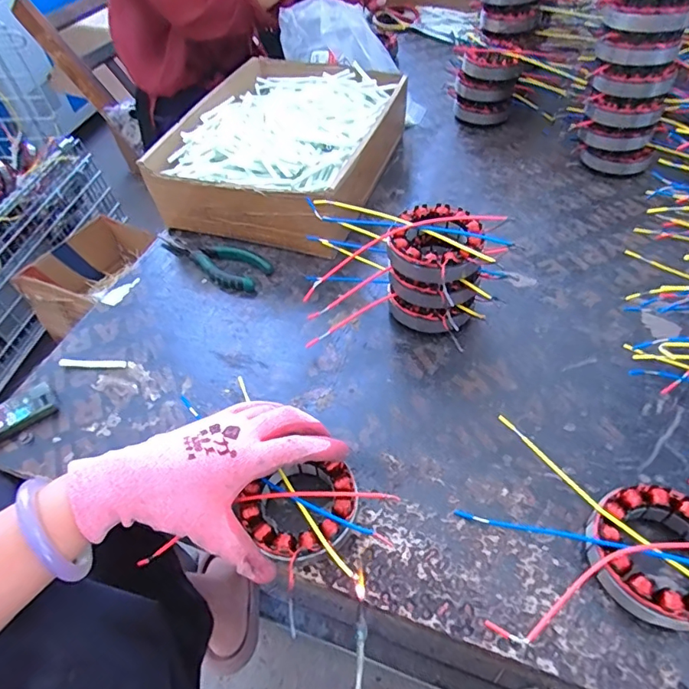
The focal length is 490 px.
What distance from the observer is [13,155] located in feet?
4.237

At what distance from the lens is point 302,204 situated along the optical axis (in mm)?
530

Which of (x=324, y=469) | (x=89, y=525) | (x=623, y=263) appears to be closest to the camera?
(x=89, y=525)

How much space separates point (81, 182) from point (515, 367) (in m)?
1.244

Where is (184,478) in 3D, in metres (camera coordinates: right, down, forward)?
(-0.102, 0.085, 0.313)

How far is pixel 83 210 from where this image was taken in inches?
51.00

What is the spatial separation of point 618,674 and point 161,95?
1057 mm

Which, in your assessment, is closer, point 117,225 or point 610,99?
point 610,99

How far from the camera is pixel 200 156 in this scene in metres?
0.582

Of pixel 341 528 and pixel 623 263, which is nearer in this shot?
pixel 341 528

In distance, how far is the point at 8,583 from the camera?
28.5 cm

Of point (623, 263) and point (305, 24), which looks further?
point (305, 24)

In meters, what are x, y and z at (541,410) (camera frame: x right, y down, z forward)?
(0.172, 0.058, 0.428)

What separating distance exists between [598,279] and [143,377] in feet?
1.586

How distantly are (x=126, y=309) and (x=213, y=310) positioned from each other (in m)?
0.097

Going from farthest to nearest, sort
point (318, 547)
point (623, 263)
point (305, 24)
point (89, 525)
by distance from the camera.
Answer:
point (305, 24) → point (623, 263) → point (318, 547) → point (89, 525)

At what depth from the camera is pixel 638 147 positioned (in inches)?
24.17

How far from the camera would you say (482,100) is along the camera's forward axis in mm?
729

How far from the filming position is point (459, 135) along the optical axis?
0.741m

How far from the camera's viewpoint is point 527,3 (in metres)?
0.703

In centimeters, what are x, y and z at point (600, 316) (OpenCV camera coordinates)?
(25.8, -2.8, 49.5)

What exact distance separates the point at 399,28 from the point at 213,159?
644 millimetres

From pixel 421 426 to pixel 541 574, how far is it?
141mm
